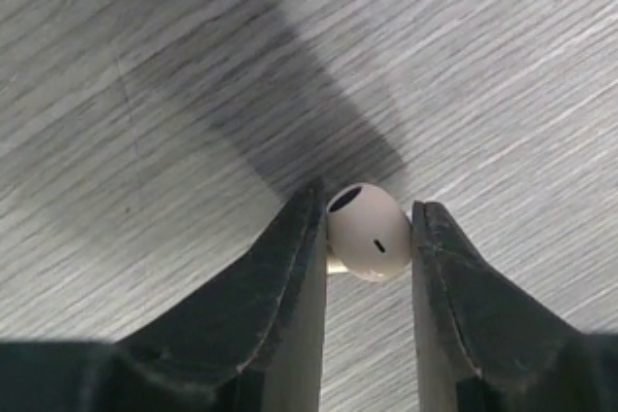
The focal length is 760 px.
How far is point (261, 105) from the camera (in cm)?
13.2
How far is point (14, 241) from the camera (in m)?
0.134
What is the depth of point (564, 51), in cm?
14.6
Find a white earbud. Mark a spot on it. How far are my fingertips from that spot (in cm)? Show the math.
Where the fingertips would meet: pixel (367, 217), depth ≈ 14.9 cm
White earbud: pixel (368, 224), depth ≈ 14.0 cm
Ahead = object depth − fingertip depth = 14.0 − 14.9 = -0.9 cm
Right of the fingertips ≈ 0.0 cm
Down from the fingertips ≈ 0.0 cm
Total distance = √(ahead² + right² + down²) = √((-0.9)² + 0.0² + 0.0²) = 0.9 cm
